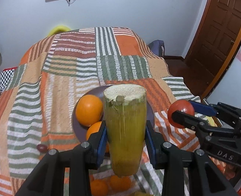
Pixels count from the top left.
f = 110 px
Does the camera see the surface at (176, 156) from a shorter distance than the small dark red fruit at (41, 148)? yes
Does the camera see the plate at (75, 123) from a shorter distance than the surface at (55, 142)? no
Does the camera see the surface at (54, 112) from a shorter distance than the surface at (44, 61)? yes
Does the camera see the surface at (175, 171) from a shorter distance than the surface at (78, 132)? yes
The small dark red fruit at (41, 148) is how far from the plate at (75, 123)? Somewhere around 10 centimetres.
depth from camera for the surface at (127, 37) It's 54 centimetres away.
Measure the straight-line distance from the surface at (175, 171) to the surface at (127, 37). 62 centimetres
